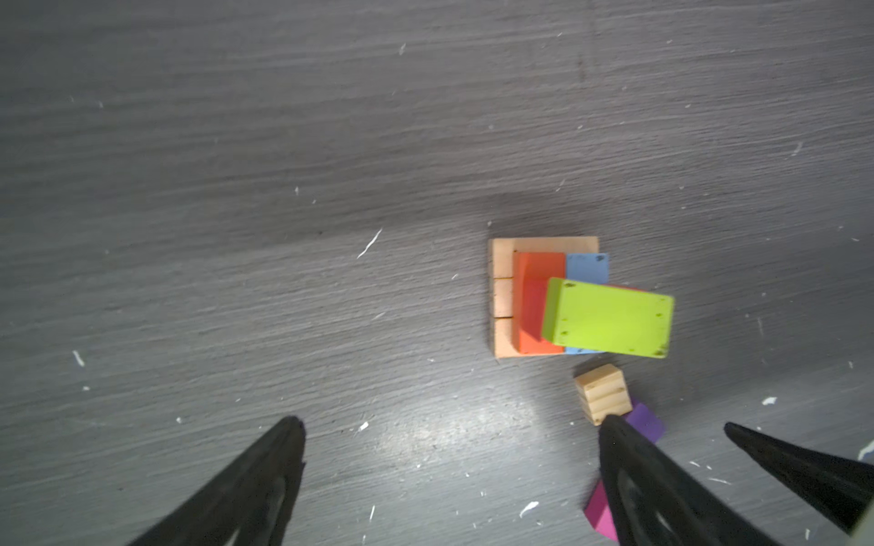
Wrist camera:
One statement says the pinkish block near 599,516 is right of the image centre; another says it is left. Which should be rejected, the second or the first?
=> the second
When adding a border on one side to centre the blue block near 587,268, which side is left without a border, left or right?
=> left
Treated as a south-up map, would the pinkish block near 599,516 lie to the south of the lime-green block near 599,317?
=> no
